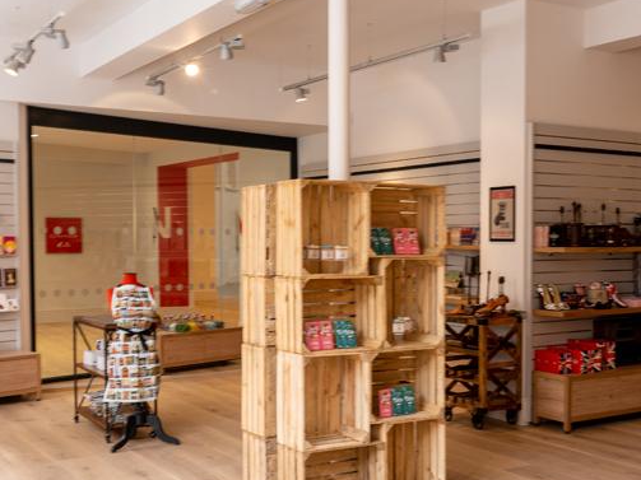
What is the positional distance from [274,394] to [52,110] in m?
5.83

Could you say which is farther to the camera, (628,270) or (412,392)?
(628,270)

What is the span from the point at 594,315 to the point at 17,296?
5928 mm

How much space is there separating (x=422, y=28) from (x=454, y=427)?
4058mm

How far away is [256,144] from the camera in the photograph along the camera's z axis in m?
11.9

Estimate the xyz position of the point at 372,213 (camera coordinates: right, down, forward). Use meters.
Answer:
(0.34, -0.17, 5.51)

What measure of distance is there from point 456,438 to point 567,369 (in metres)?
1.18

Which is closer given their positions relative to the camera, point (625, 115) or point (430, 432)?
point (430, 432)

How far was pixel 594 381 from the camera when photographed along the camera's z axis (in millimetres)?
7262

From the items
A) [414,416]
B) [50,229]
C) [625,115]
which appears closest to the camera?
[414,416]

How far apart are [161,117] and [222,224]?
67.4 inches

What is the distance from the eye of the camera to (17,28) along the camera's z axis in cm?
891

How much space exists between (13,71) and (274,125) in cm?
368

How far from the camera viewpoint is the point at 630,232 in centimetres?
802

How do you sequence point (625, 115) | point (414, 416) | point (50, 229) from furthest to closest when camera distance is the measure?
point (50, 229), point (625, 115), point (414, 416)

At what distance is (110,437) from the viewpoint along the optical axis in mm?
7155

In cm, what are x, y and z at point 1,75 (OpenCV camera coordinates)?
(-328, -169, 929)

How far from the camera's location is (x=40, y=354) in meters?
8.98

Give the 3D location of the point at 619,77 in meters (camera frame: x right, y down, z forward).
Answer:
(2.93, -1.60, 8.21)

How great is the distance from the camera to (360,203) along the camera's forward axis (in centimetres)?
516

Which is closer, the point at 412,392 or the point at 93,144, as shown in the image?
the point at 412,392

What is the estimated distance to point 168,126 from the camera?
11.0 m

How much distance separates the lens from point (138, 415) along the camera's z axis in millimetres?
7129
